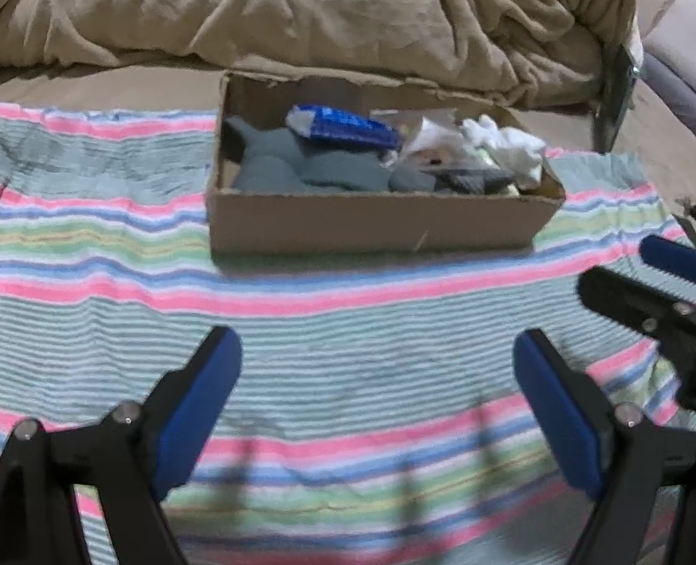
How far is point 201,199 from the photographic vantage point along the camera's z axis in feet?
0.893

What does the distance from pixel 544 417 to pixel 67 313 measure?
0.265m

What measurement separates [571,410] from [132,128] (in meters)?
0.356

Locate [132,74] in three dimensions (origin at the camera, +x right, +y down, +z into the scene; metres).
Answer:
(-0.269, -0.242, 0.380)

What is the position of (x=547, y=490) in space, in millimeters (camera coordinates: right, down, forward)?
(136, 153, 227)

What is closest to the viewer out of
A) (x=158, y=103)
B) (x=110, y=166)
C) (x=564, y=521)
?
(x=564, y=521)

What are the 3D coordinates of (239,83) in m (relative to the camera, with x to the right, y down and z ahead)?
(-0.084, -0.146, 0.261)

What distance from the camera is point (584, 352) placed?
10.54 inches

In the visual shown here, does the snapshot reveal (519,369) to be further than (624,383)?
No

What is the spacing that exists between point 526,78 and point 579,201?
23.1 centimetres

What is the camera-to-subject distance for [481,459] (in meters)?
0.228

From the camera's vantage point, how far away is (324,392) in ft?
0.726

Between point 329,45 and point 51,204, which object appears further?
point 329,45

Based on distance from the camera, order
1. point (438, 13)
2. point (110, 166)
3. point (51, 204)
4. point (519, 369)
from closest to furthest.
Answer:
point (519, 369)
point (51, 204)
point (110, 166)
point (438, 13)

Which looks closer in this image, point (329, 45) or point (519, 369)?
point (519, 369)

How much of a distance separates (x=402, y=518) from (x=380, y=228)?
0.183m

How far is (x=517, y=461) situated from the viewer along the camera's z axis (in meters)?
0.230

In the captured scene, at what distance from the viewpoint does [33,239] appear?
8.97 inches

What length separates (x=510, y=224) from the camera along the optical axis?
272 millimetres

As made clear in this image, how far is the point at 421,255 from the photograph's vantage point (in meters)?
0.286

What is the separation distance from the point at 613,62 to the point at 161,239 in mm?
766

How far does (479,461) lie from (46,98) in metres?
0.560

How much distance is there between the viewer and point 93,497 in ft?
0.490
